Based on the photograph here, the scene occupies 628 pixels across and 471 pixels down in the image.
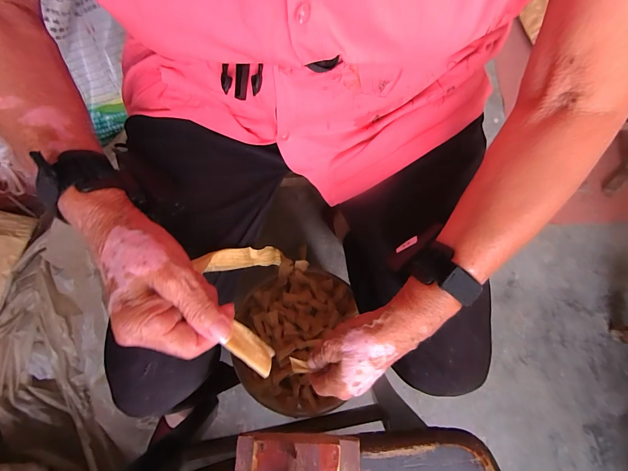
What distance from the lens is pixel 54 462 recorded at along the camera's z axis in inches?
26.34

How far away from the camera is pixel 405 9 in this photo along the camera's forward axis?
0.199 metres

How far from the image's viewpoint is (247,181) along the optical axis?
343mm

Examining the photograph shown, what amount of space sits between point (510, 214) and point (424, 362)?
0.605 feet

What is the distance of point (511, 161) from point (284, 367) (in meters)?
0.414

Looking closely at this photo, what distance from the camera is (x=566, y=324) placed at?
742mm

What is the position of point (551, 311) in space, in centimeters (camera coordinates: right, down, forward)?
(55.6, 17.8, 74.4)

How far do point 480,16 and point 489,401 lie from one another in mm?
774

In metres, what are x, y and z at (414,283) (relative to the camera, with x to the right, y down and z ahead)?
(0.083, 0.040, 0.263)

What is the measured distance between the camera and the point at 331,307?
52.5cm

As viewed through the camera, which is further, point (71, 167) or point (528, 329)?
point (528, 329)

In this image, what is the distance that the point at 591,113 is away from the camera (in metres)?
0.212

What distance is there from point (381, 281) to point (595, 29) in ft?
0.865

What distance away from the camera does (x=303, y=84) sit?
26.6cm

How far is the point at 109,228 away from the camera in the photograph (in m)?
0.215

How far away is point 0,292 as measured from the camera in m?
0.633

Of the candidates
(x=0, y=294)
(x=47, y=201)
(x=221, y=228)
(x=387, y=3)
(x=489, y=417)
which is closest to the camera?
(x=387, y=3)

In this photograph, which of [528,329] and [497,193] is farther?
[528,329]

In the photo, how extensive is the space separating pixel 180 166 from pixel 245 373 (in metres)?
0.379

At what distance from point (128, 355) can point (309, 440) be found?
19.0 cm

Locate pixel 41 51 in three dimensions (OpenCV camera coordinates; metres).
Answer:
(-0.209, -0.141, 0.247)

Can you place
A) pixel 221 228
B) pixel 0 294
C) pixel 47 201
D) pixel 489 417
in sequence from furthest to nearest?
pixel 489 417 > pixel 0 294 > pixel 221 228 > pixel 47 201

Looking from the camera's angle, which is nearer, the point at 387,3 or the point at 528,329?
the point at 387,3
